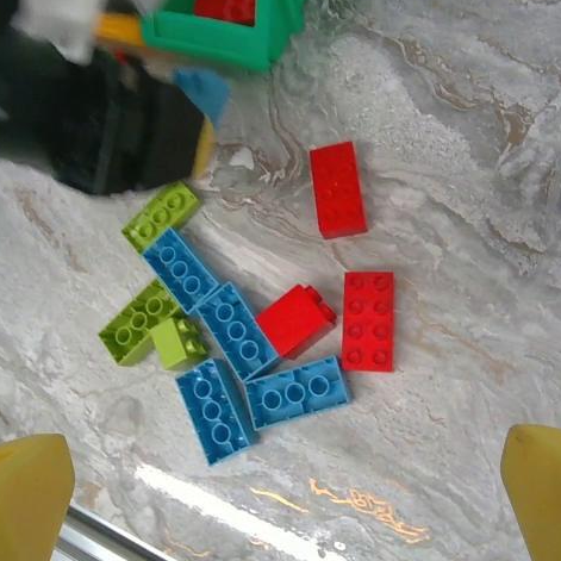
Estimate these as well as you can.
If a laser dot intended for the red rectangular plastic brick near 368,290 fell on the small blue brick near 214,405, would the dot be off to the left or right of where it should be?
Left.
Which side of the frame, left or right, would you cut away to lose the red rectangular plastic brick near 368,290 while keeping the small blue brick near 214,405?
Right.
